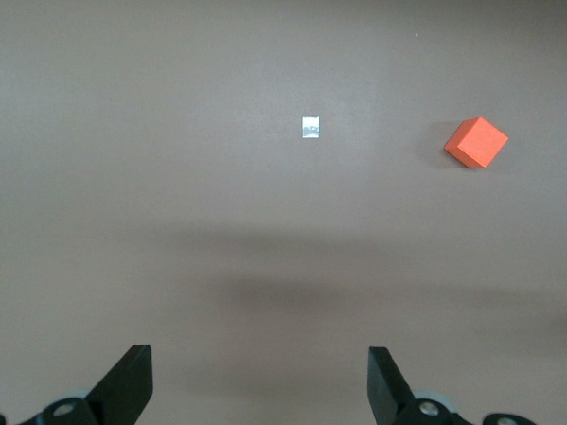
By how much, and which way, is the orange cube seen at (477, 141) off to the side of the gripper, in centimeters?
26.5 cm to the right
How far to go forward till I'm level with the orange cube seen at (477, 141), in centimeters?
approx. 33.0 cm
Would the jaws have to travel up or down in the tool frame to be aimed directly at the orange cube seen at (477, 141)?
up
